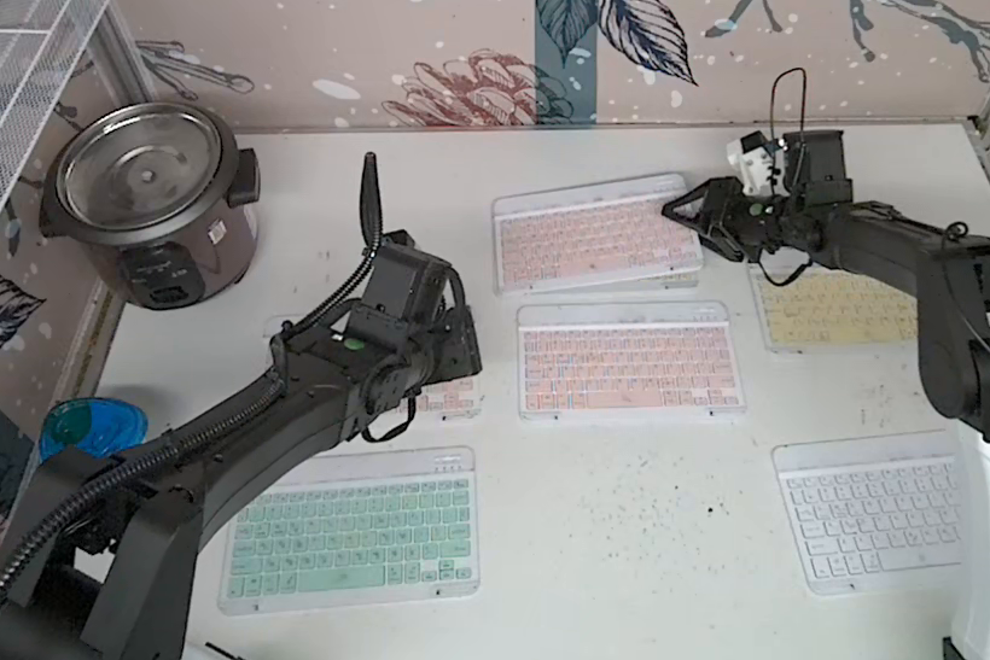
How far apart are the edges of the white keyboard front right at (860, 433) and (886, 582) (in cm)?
15.1
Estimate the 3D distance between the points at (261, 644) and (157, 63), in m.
0.75
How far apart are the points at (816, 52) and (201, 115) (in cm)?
79.7
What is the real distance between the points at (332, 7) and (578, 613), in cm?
77.0
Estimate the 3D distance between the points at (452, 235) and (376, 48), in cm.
28.5
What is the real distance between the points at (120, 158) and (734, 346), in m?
0.73
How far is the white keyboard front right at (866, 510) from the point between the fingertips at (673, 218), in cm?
38.4
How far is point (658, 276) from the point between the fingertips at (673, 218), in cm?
7.4
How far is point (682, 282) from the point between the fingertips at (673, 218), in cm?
7.9
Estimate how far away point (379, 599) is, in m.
0.84
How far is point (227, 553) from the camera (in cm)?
86.2
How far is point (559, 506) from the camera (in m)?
0.89
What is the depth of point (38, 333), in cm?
100.7
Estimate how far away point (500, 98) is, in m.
1.25
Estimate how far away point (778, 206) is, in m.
0.96
